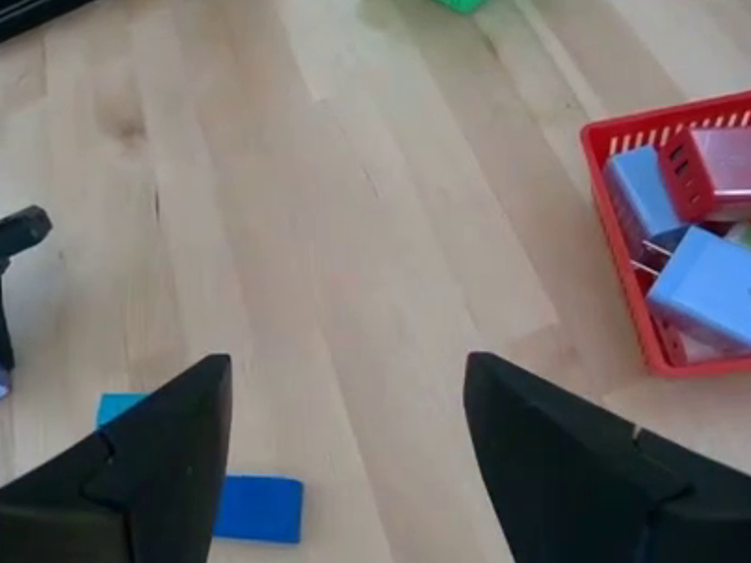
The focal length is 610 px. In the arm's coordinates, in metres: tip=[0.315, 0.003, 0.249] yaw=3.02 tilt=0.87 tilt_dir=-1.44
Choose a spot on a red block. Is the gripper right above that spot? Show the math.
Red block: pixel (737, 175)
Going straight down, the gripper lands at: (453, 520)
Gap right in the image ≈ 0.161 m
Gap up in the image ≈ 0.152 m
Image right, in the arm's axes = (cos(yaw), sin(yaw)) = (cos(3.02), sin(3.02)) = (-0.993, 0.121)
Image up, in the arm's axes = (-sin(yaw), cos(yaw)) = (-0.121, -0.993)
Move = gap right × image right + gap up × image up = 0.161 × (-0.993, 0.121) + 0.152 × (-0.121, -0.993) = (-0.178, -0.131) m
Target = tip + move = (0.315, 0.003) + (-0.178, -0.131) = (0.137, -0.128) m
Length of the move = √((-0.178)² + (-0.131)²) = 0.221 m
Lined up (within 0.02 m)? 0.221 ≥ 0.02, so no
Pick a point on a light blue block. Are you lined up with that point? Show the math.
Light blue block: pixel (724, 290)
Going straight down, the gripper lands at: (453, 520)
Gap right in the image ≈ 0.144 m
Gap up in the image ≈ 0.095 m
Image right, in the arm's axes = (cos(yaw), sin(yaw)) = (cos(3.02), sin(3.02)) = (-0.993, 0.121)
Image up, in the arm's axes = (-sin(yaw), cos(yaw)) = (-0.121, -0.993)
Move = gap right × image right + gap up × image up = 0.144 × (-0.993, 0.121) + 0.095 × (-0.121, -0.993) = (-0.154, -0.077) m
Target = tip + move = (0.315, 0.003) + (-0.154, -0.077) = (0.161, -0.074) m
Length of the move = √((-0.154)² + (-0.077)²) = 0.172 m
Lined up (within 0.02 m)? 0.172 ≥ 0.02, so no
